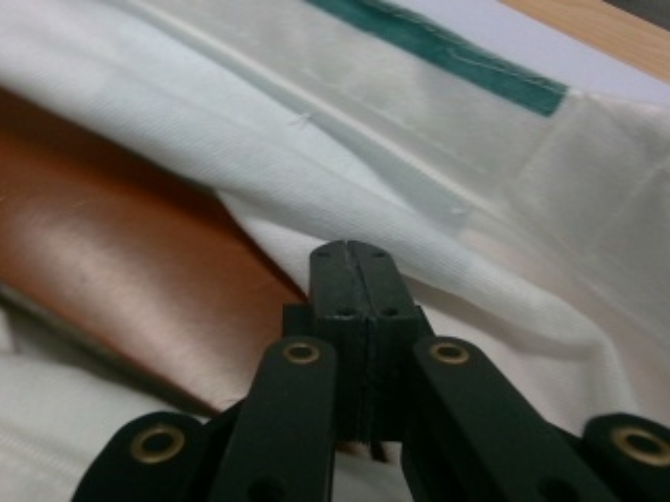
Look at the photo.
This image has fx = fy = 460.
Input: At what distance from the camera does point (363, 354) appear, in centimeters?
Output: I'd say 7.9 cm.
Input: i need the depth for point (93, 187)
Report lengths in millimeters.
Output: Its depth is about 126 mm.
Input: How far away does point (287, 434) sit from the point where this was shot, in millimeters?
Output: Depth: 54 mm.
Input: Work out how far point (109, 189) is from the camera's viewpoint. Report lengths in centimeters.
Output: Somewhere near 12.4 cm.
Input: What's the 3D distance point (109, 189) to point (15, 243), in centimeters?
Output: Just about 2.8 cm.
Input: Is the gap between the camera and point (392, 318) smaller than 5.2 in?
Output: Yep
